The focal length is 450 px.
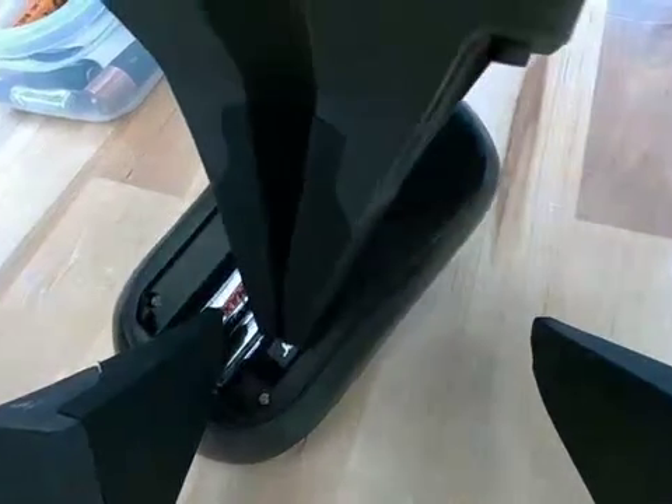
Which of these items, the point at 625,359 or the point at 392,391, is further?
the point at 392,391

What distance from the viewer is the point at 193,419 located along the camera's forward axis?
72 mm

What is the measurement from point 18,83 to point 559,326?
0.742 ft

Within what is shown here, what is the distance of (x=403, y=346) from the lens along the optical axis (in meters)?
0.135

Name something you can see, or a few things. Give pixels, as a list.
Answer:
- battery (230,300)
- black mouse (350,266)

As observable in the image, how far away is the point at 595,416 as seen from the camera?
0.078 metres

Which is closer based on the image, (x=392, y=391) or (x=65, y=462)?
(x=65, y=462)

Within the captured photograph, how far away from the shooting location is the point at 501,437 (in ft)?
0.391

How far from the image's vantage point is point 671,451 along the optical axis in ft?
0.204

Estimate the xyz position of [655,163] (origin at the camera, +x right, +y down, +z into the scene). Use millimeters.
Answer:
(111, -31, 155)

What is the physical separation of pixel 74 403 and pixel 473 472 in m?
0.097

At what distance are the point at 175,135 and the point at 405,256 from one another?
0.113 m

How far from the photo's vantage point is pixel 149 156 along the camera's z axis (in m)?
0.175

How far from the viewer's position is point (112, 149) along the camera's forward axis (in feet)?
0.588

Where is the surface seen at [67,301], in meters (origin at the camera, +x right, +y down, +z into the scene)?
(-0.088, 0.016, 0.148)

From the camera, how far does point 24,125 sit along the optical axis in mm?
194

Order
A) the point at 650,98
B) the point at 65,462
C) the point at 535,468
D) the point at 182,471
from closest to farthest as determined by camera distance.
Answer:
the point at 65,462, the point at 182,471, the point at 535,468, the point at 650,98

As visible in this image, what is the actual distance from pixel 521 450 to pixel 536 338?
1.48 inches
